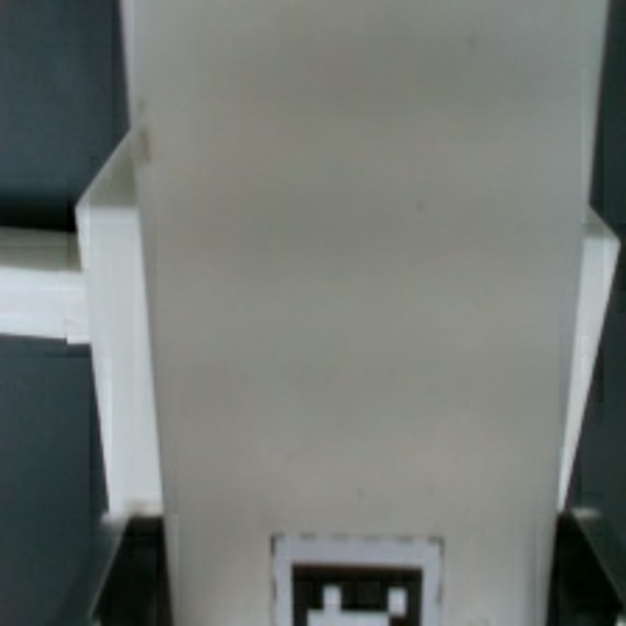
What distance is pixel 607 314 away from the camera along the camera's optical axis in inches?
10.07

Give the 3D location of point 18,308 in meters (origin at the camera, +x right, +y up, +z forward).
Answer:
(-0.162, 0.000, 0.240)

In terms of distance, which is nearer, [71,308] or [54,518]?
[71,308]

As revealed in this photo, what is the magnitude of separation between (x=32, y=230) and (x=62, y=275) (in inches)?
0.87

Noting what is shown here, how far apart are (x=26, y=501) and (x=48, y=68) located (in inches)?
6.13

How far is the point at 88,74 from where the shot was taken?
0.716 feet

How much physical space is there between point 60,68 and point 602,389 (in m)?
0.317

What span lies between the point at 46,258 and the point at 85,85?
5.8 centimetres

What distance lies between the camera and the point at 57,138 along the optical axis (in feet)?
0.738

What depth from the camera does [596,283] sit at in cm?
10.1

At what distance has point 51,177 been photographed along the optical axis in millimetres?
230

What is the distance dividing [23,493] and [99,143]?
0.142m

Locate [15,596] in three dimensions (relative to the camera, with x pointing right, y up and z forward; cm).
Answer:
(-20.3, -10.9, 29.5)

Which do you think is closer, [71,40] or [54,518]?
[71,40]

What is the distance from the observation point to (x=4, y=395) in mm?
260

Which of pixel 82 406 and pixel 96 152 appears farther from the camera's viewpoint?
pixel 82 406

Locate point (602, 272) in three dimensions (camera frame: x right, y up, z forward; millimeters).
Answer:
(64, 5, 100)

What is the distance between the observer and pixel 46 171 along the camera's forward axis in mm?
229

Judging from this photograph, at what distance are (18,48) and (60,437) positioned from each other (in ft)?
0.415

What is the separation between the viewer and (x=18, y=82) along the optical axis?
218 millimetres

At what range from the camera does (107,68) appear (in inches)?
8.58
